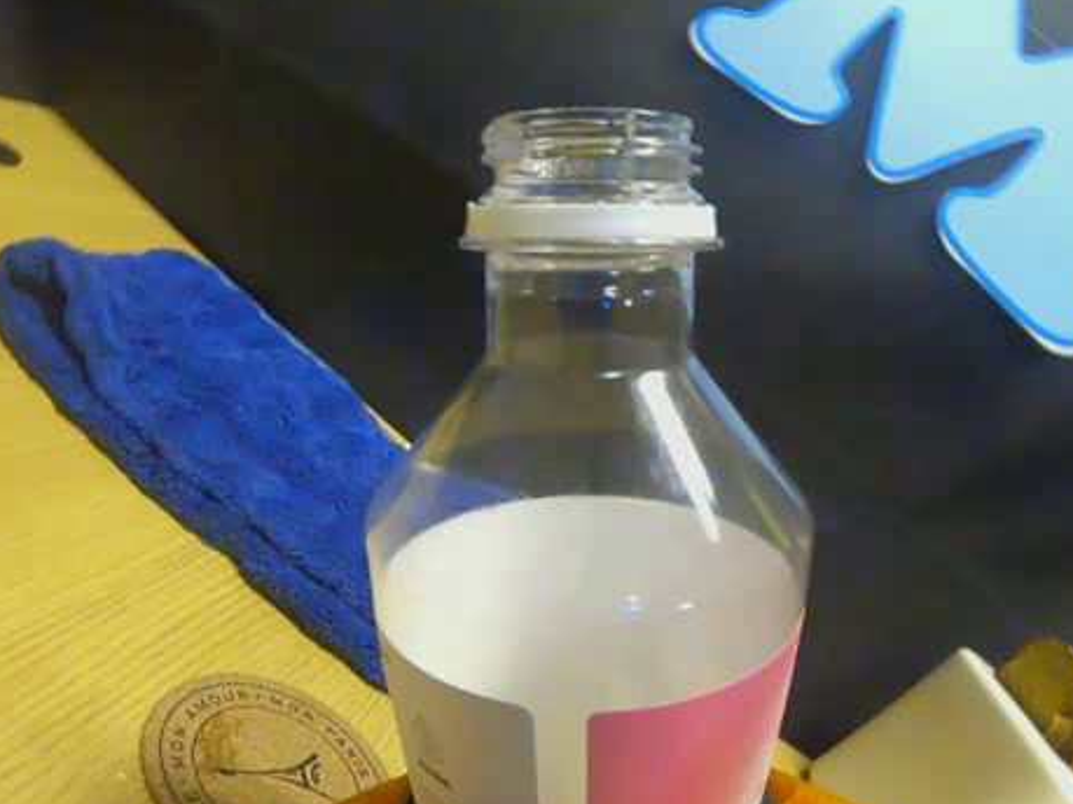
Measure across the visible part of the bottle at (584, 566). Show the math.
True span ≈ 5.4 cm
Opposite edges: (370, 566), (807, 566)
Span in the image = 807 − 370 = 437 px
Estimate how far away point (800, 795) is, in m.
0.122
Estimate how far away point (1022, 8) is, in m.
0.371
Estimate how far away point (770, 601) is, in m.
0.086
